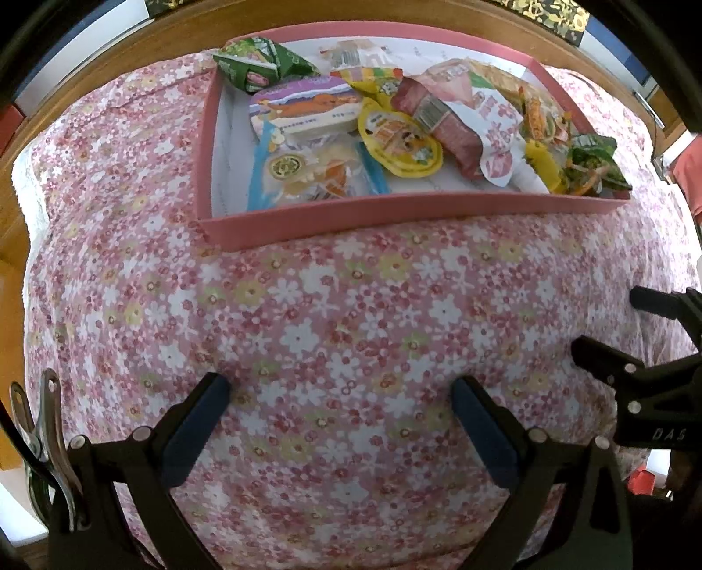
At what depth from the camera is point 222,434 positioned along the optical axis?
3.78 inches

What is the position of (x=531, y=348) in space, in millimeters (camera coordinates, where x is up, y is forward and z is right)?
(-25, 108, 96)

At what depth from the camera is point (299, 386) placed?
10.3 centimetres

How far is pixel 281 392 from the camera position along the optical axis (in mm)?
102

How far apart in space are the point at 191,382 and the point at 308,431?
5.5 cm

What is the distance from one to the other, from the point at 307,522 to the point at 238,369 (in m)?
0.076

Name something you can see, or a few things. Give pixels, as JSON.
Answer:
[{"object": "floral cloth", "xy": [351, 307]}]

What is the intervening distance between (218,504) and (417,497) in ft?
0.297

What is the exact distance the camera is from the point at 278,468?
9.4cm

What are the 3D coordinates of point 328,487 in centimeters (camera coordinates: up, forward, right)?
(-7.9, 9.3, -0.5)

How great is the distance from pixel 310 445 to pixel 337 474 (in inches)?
0.69

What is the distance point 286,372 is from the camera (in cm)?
10.4

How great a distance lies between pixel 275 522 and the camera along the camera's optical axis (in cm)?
8.6

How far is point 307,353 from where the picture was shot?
0.347ft

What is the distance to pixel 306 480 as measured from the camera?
0.306ft
